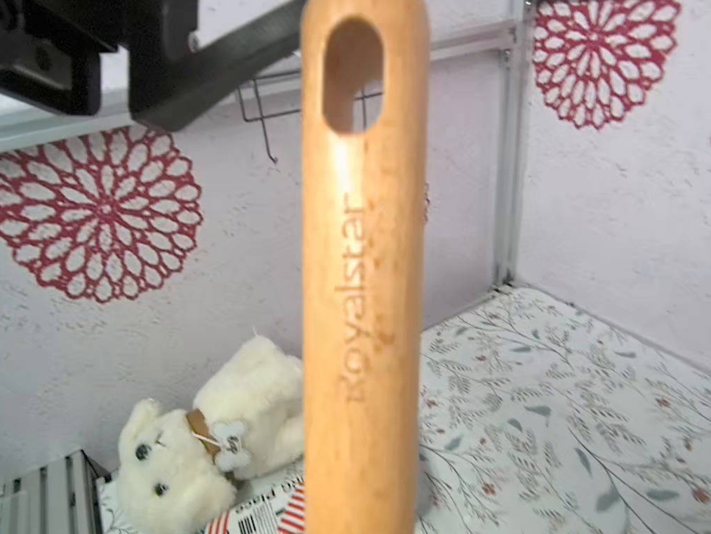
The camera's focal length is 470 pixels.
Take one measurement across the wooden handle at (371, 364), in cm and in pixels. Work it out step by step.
Physical size ≈ 1.8 cm
Edges: (304, 364), (417, 364)
Size in pixels = 417 - 304 = 113 px
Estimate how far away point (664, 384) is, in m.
0.597
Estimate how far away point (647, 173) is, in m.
0.620
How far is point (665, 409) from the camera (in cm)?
56.5
